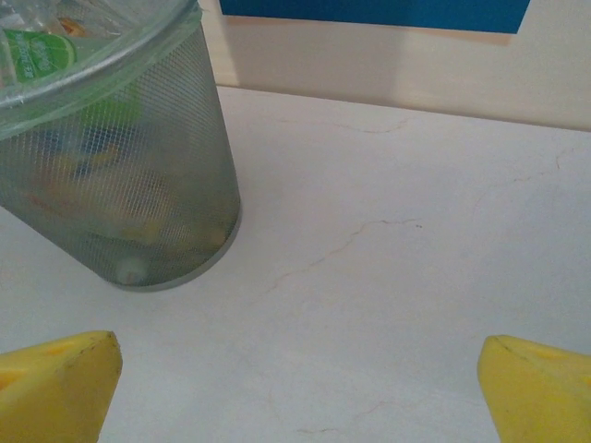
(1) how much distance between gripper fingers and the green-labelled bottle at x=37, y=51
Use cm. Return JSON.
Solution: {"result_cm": 25.1}
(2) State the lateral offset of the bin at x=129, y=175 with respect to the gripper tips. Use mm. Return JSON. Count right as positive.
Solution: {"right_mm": -130}
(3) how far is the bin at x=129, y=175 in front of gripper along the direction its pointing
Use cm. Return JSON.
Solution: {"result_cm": 19.6}
